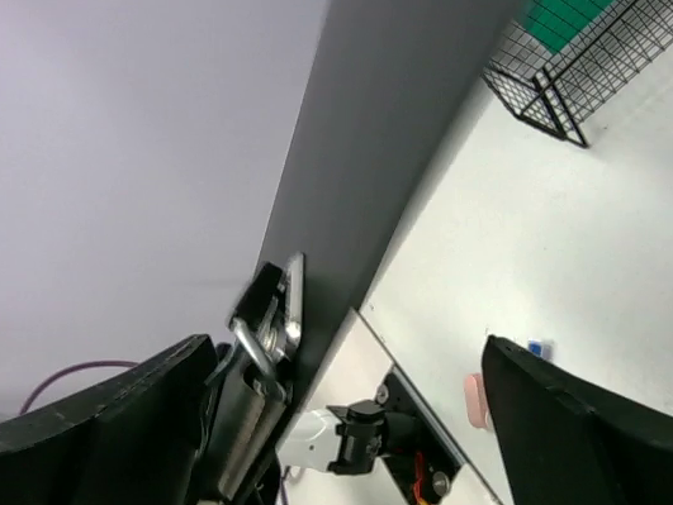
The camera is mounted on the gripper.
Comparing how far the spot at pixel (574, 389) and the spot at pixel (4, 177) are from the camera, the farther is the spot at pixel (4, 177).
The spot at pixel (167, 443) lies at roughly 10.2 centimetres from the camera.
Weighing the spot at pixel (559, 313) against the spot at pixel (489, 138) for camera distance, the nearer is the spot at pixel (559, 313).
